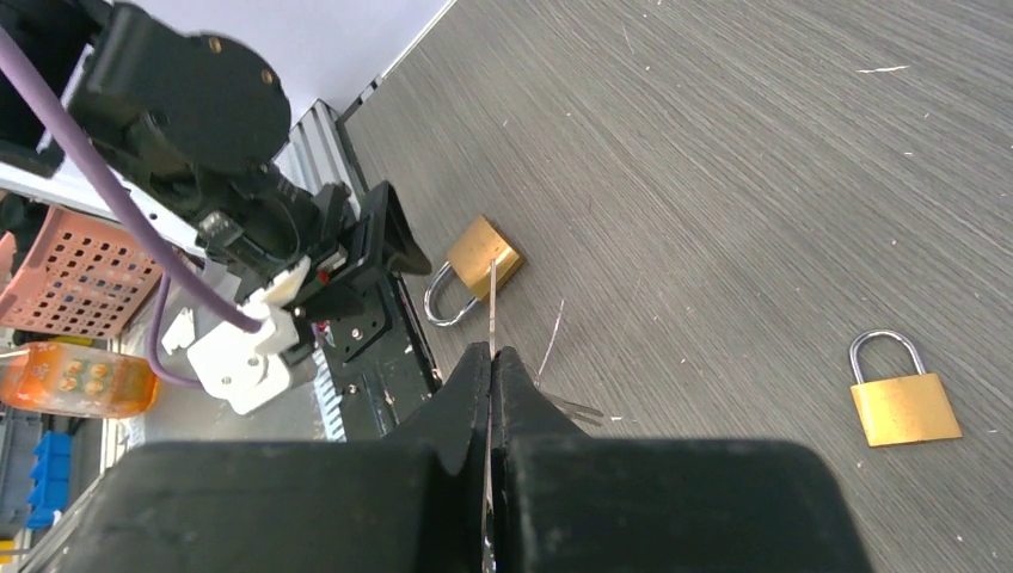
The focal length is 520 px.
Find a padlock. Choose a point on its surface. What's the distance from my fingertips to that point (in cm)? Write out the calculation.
Where the fingertips would meet: pixel (489, 355), depth ≈ 14.9 cm
Padlock: pixel (906, 411), depth ≈ 24.6 cm
Forward = object depth - fingertip depth = 24.6 - 14.9 = 9.7 cm
Right of the fingertips ≈ 19.8 cm
Down from the fingertips ≈ 3.9 cm
Total distance = √(forward² + right² + down²) = √(9.7² + 19.8² + 3.9²) = 22.4 cm
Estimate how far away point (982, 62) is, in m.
0.28
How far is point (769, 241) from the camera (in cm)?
31.9
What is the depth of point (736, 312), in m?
0.32
